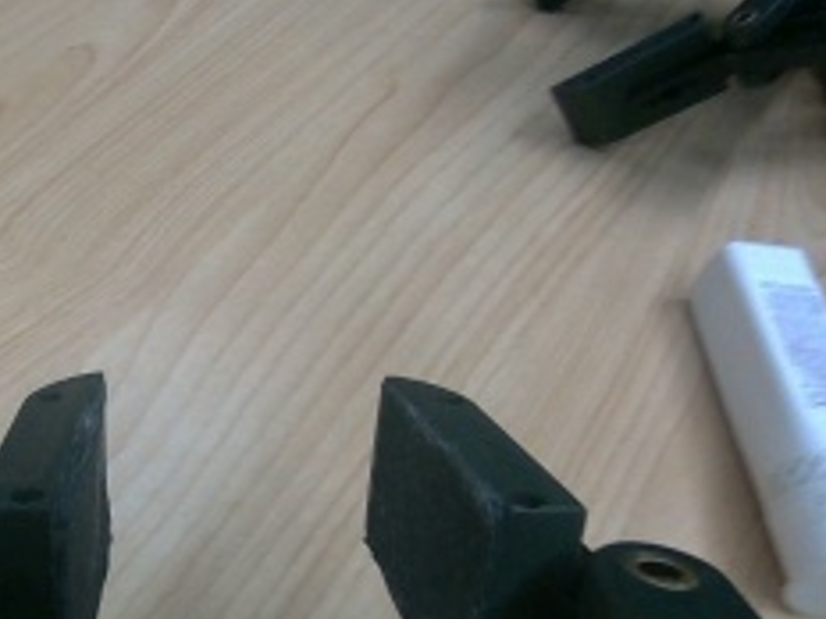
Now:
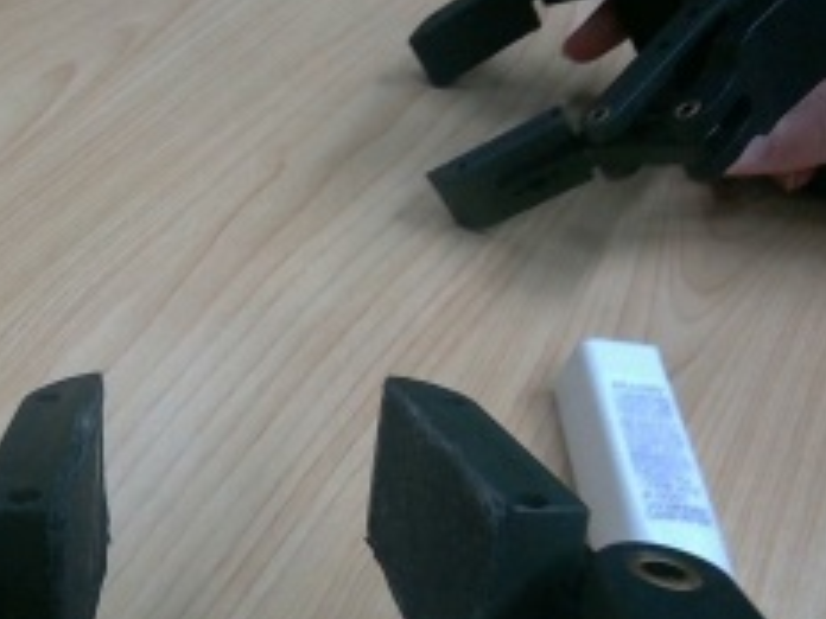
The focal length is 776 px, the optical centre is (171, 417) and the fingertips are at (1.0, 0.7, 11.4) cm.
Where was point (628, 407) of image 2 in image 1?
[778, 305]
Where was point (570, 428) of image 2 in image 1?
[709, 333]
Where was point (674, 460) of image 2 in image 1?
out of view
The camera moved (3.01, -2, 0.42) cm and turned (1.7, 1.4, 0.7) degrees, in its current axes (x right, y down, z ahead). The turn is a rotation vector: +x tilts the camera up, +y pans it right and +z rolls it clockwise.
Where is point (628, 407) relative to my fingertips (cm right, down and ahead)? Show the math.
Same point in image 1: (778, 305)
Lens distortion: small
With the camera's turn undone = (778, 305) rotated by (-1.7, -1.4, -0.7) degrees = (744, 323)
Shift in x = 744 - 628 = 116 px
Pixels from centre = 744 - 171 = 573 px
Depth = (focal length * move right - pixels from centre * move ahead) / shift = (776 * 3.01 - 573 * 0.42) / 116 = (2335.76 - 240.66) / 116 = 2095.1 / 116 = 18.1 cm
Right of the camera = (x - centre x) * depth / focal length = (628 - 171) * 18.1 / 776 = 10.7 cm
Down from the camera = (y - centre y) * depth / focal length = (407 - 417) * 18.1 / 776 = -0.2 cm
Offset = (right, down, depth) - fingertips = (10.7, -0.2, 18.1) - (1.0, 0.7, 11.4) = (9.7, -0.9, 6.7) cm
Is that point where the fingertips would close? no
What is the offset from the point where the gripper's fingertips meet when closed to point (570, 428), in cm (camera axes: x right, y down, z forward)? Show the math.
Same point in image 1: (709, 333)
Lens distortion: small
With the camera's turn undone = (709, 333) rotated by (-1.7, -1.4, -0.7) degrees = (679, 351)
Shift in x = 679 - 570 = 109 px
Pixels from centre = 679 - 171 = 508 px
Depth = (focal length * move right - pixels from centre * move ahead) / shift = (776 * 3.01 - 508 * 0.42) / 109 = (2335.76 - 213.36) / 109 = 2122.4 / 109 = 19.5 cm
Right of the camera = (x - centre x) * depth / focal length = (570 - 171) * 19.5 / 776 = 10.0 cm
Down from the camera = (y - centre y) * depth / focal length = (428 - 417) * 19.5 / 776 = 0.3 cm
Offset = (right, down, depth) - fingertips = (10.0, 0.3, 19.5) - (1.0, 0.7, 11.4) = (9.0, -0.4, 8.1) cm
Is that point where the fingertips would close? no
